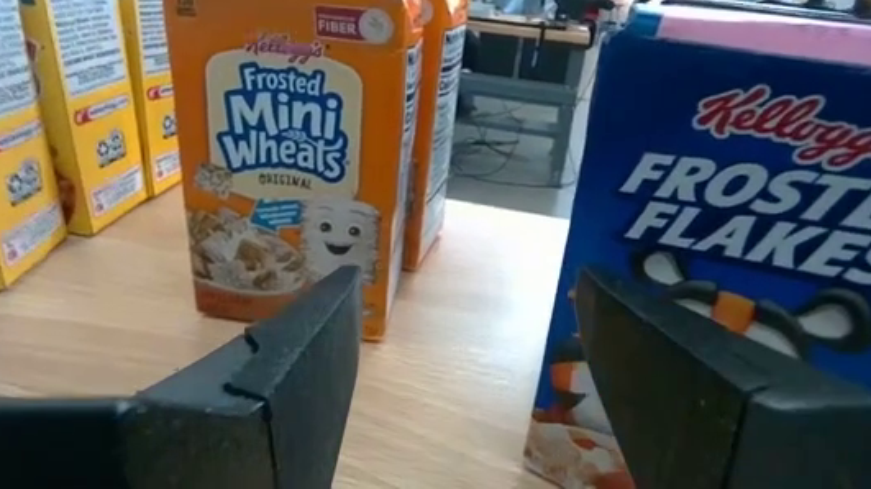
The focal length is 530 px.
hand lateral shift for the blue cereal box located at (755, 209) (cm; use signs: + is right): 5.2
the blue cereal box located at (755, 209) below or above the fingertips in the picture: above
